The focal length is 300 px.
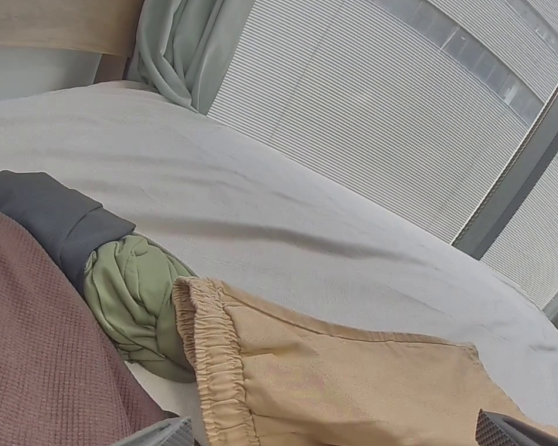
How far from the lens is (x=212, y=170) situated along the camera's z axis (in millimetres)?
602

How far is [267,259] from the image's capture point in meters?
0.404

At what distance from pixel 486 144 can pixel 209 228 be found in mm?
1317

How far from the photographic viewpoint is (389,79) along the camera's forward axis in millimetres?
1103

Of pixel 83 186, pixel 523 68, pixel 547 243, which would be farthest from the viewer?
pixel 547 243

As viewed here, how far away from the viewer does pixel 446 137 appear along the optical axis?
46.15 inches

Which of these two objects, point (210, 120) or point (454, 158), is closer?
point (210, 120)

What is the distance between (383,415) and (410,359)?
0.212 meters

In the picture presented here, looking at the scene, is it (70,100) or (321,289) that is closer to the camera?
(321,289)

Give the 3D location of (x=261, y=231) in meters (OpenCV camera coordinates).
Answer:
(-0.025, 0.012, 0.449)

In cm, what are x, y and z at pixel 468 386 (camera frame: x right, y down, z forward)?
(25.6, 22.0, 32.6)

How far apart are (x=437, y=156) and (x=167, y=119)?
3.459ft

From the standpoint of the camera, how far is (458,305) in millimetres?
585

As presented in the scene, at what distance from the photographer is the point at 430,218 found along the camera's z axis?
1308mm

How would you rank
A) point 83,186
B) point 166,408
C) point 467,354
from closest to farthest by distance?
point 166,408, point 83,186, point 467,354

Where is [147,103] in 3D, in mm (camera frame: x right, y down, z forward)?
(-379, -347, 842)

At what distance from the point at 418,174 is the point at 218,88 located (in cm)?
87.6

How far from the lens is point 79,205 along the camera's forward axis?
0.812 feet

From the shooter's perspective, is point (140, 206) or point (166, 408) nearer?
point (166, 408)

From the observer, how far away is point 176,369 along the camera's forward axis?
20.9 cm

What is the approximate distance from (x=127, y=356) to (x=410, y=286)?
498 mm

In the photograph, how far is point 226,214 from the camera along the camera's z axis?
45.2 cm

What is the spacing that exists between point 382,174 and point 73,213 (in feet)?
3.921
